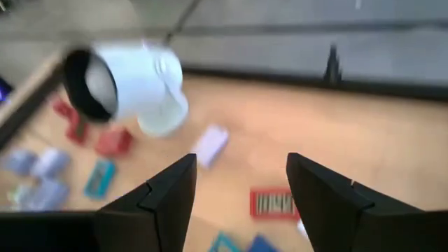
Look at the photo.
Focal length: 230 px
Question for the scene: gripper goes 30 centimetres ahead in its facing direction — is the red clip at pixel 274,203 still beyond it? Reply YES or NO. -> NO
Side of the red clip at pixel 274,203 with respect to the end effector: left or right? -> Right, that's it.
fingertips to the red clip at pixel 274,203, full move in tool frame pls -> The gripper should go 5.5 centimetres to the right, 13.8 centimetres down and 13.8 centimetres forward.
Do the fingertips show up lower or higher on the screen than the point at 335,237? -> In the image, the fingertips appear higher than the point at 335,237.
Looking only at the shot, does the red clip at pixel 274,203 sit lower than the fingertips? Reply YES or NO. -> YES.
